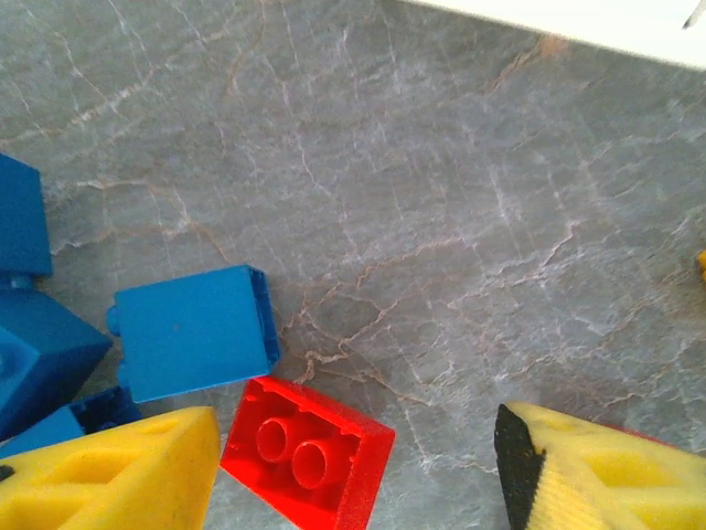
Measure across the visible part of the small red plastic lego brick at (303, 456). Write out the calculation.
True span ≈ 4.9 cm
Edges: (231, 432), (379, 483)
Span in the image = sqrt((379 - 231)^2 + (483 - 432)^2) = 157 px
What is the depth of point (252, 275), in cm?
13.0
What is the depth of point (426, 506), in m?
0.149
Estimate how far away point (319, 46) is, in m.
0.162
